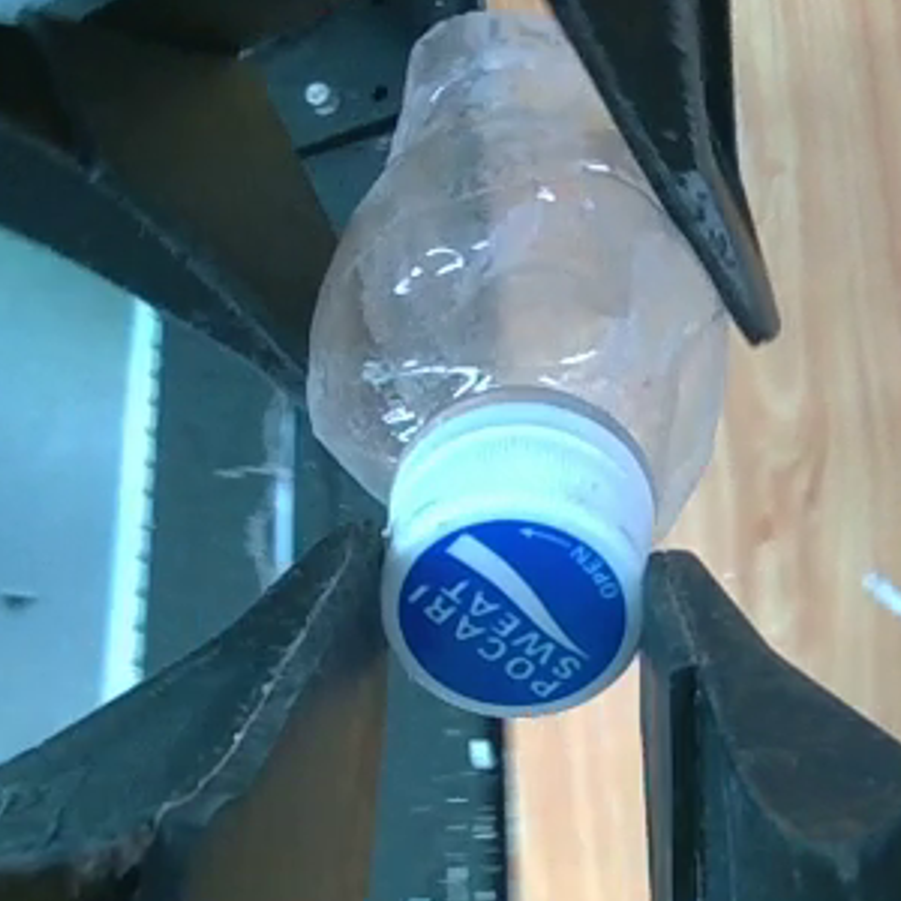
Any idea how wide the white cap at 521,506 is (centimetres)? Looks like 2.7 centimetres.
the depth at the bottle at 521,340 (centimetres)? 16.5 centimetres, roughly.
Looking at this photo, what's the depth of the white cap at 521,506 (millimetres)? Estimated at 133 millimetres.
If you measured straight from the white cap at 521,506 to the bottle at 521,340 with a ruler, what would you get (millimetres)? It comes to 37 millimetres.
